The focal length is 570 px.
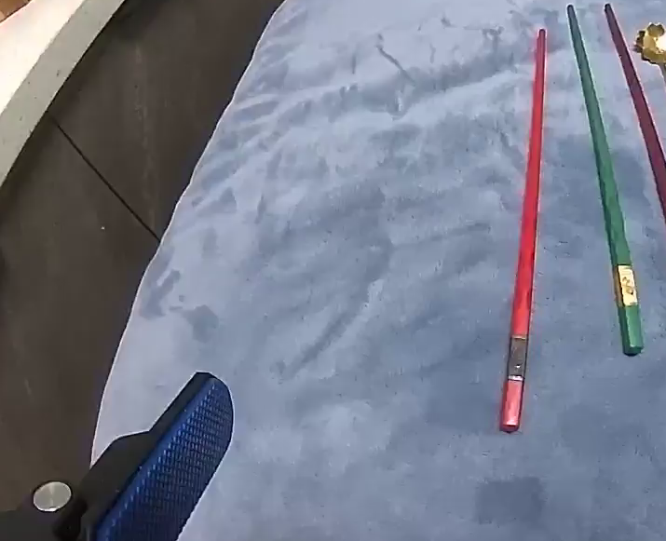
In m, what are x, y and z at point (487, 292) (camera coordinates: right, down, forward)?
(0.068, 0.010, 0.247)

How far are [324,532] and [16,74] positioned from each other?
0.441 m

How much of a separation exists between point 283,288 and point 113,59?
39.2cm

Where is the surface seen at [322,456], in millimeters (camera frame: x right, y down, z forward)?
(-7, 80, 238)

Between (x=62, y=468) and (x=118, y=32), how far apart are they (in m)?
0.436

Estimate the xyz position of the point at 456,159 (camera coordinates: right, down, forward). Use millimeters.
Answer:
(63, -57, 286)

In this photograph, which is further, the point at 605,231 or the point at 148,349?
the point at 148,349

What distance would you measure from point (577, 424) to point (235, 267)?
0.599 ft

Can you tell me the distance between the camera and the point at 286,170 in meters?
0.320

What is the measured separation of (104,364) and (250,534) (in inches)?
15.46

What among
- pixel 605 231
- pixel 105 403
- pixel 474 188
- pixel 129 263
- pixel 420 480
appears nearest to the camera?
pixel 420 480

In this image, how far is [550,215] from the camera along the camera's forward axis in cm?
25.5

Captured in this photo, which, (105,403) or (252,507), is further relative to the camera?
(105,403)

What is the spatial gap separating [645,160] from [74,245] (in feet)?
1.615

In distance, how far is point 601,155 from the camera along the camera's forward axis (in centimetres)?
25.9

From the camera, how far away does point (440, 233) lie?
268mm

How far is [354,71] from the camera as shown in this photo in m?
0.354

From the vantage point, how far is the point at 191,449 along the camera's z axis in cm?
10.3

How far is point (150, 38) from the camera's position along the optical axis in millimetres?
577

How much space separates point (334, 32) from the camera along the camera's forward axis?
38.7 centimetres

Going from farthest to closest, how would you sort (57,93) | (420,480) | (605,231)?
(57,93) → (605,231) → (420,480)

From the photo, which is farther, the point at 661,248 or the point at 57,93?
the point at 57,93

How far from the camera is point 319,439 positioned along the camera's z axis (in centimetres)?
24.3
